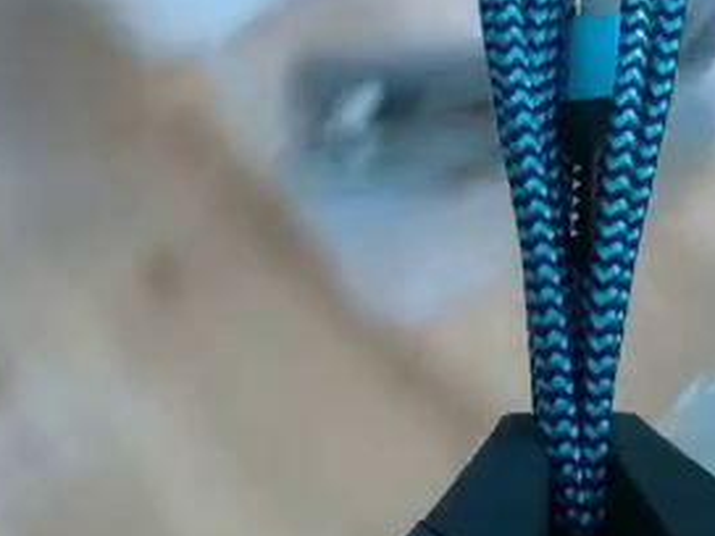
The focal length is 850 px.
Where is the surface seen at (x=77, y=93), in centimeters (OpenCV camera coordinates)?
(-11.5, -7.3, 39.0)

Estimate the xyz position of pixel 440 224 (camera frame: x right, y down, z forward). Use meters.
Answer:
(0.032, -0.016, 0.318)

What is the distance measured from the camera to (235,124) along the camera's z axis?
1.198ft

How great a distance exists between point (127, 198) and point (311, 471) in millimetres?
140

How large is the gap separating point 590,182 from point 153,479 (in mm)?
218

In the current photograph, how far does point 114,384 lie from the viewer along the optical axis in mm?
304

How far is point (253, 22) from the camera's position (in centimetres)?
39.9

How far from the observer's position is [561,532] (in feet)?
0.293

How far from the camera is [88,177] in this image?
36.2 centimetres

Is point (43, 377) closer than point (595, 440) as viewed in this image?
No

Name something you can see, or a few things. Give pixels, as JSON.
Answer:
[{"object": "bundled blue braided cable", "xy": [582, 161]}]

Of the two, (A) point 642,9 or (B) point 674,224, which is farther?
(B) point 674,224

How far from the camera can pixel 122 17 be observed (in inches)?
15.90

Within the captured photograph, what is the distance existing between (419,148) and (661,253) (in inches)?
3.84

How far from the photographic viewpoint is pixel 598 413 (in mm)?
95

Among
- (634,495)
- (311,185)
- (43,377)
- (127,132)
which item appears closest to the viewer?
(634,495)

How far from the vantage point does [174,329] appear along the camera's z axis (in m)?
0.312

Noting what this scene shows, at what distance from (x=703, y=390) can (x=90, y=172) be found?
0.249 m
